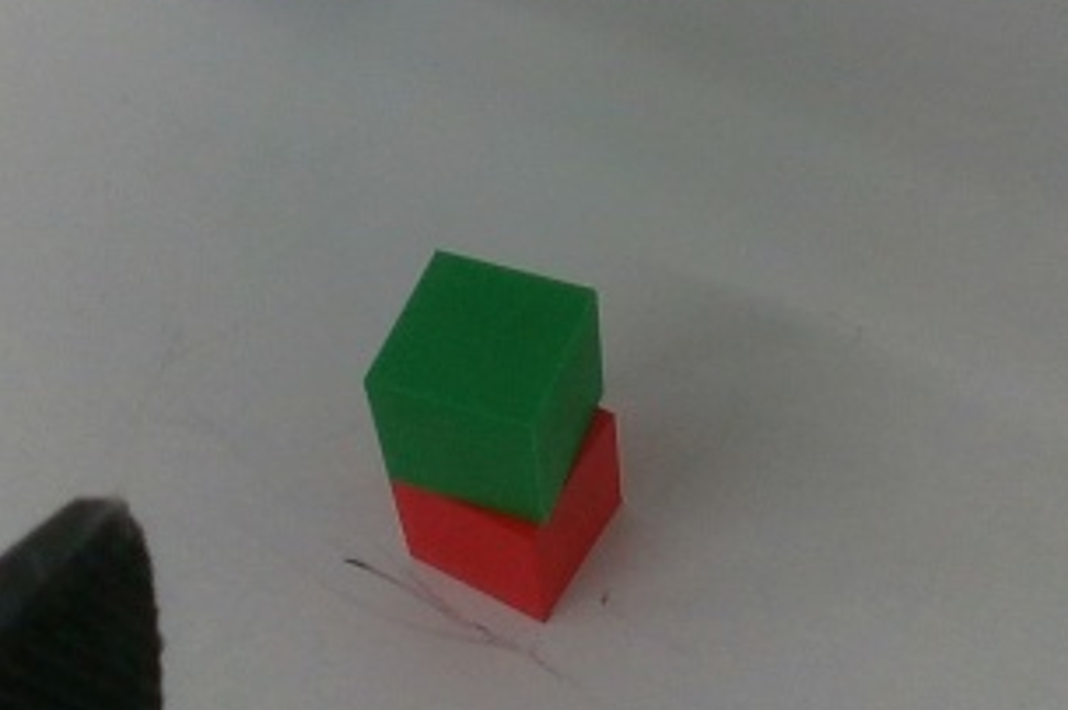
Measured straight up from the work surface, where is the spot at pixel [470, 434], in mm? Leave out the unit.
91
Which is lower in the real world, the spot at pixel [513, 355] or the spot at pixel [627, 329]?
spot at pixel [627, 329]
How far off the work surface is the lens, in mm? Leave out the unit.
440
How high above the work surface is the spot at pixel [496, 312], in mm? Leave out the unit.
106
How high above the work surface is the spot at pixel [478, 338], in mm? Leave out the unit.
105
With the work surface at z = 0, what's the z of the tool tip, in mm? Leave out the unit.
331
